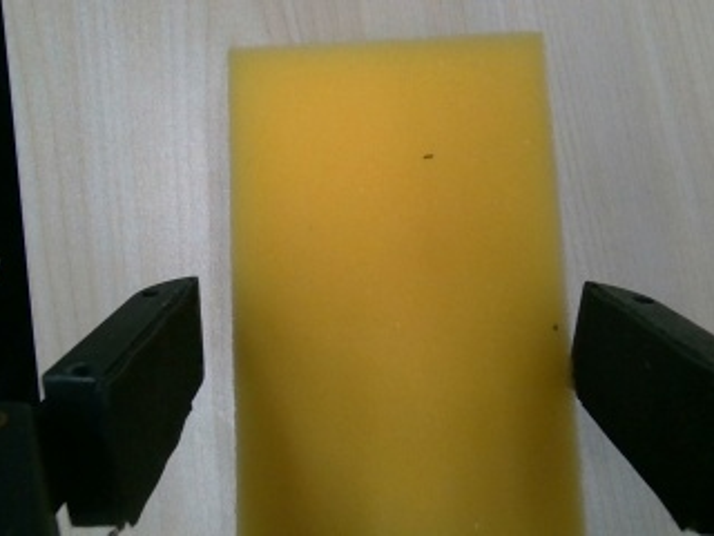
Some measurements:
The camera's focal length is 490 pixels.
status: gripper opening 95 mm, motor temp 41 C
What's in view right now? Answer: A yellow foam-like block on a pale wood-grain surface, with two black gripper fingers at the sides.
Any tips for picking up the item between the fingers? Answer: Close slowly on its long sides with light force, since it looks soft and could squash.
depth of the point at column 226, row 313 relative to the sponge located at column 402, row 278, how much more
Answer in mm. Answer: The extra depth of the point at column 226, row 313 over the sponge located at column 402, row 278 is 56 mm.
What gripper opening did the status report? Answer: The status reported a gripper opening of 95 mm.
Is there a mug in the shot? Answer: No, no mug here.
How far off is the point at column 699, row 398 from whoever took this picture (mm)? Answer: The estimated depth of the point at column 699, row 398 from the camera is 62 mm.
